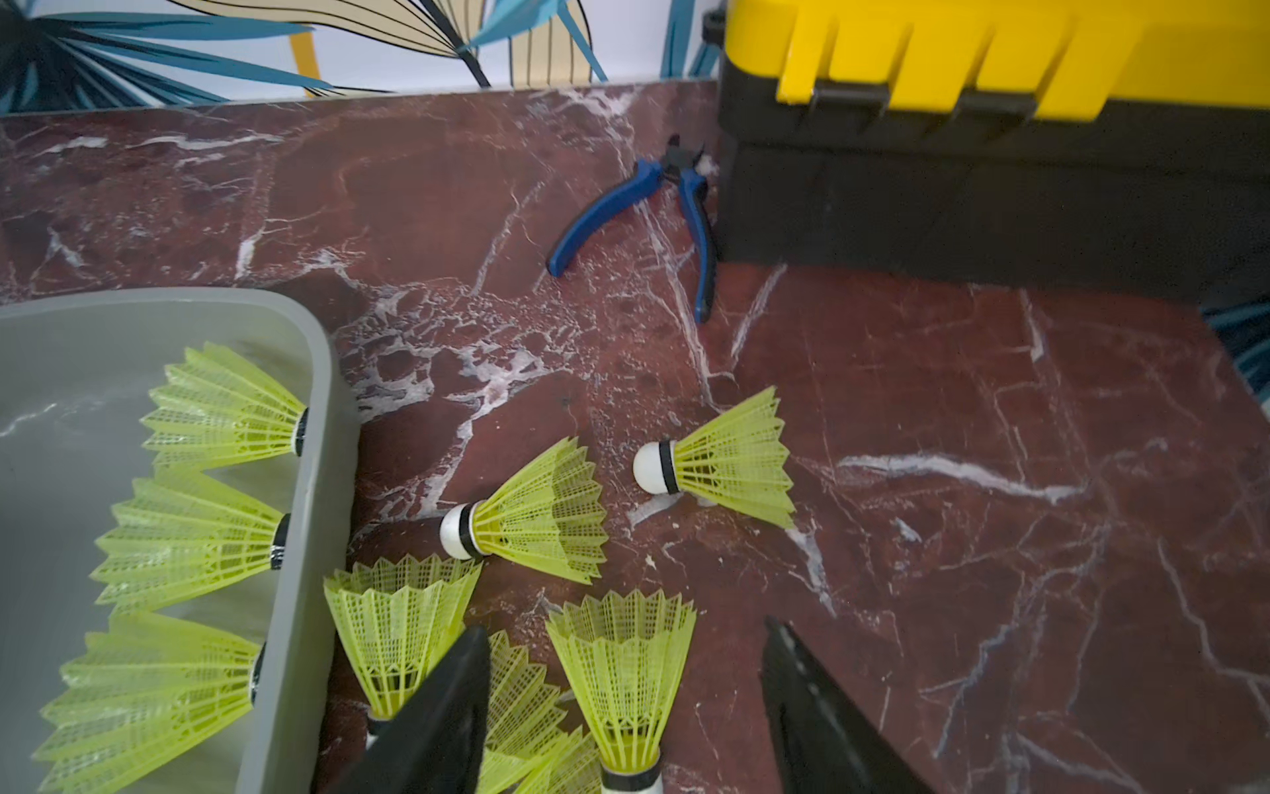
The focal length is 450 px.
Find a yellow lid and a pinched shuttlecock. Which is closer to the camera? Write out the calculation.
Yellow lid: at (1082, 53), depth ≈ 16.1 cm
Pinched shuttlecock: at (227, 417), depth ≈ 22.3 cm
Depths: 16.1 < 22.3
Closer to the camera: yellow lid
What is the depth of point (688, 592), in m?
0.228
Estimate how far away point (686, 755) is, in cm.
20.1
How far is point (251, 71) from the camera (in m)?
0.400
